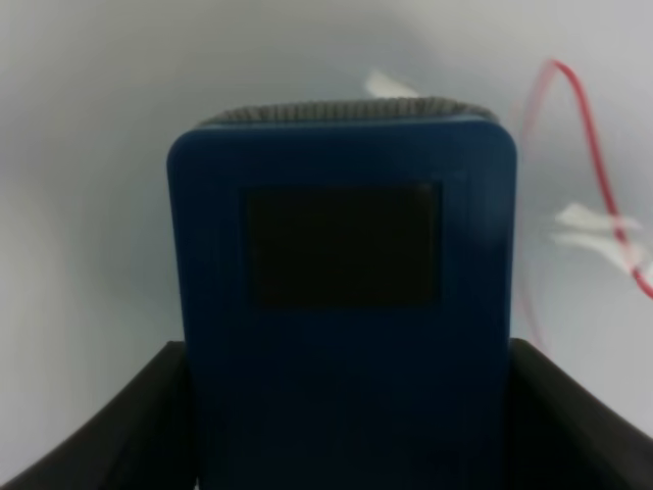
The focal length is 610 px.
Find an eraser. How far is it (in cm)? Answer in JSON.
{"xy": [343, 337], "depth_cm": 9.8}
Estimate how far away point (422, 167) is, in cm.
9.4
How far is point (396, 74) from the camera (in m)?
0.149
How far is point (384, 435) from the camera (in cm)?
10.1
